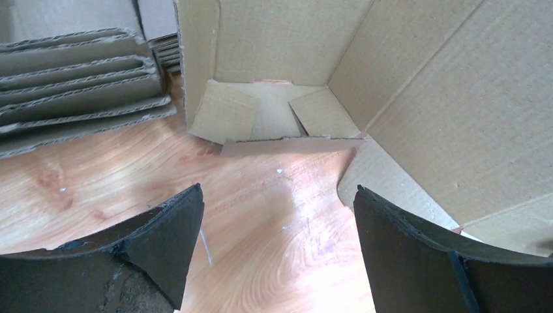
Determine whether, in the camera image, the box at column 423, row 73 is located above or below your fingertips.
The box at column 423, row 73 appears above the fingertips in the camera image.

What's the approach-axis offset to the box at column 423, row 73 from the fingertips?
It's 56 millimetres.

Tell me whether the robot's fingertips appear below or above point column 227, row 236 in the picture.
In the picture, the robot's fingertips are above point column 227, row 236.

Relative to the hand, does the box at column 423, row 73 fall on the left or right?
That's right.

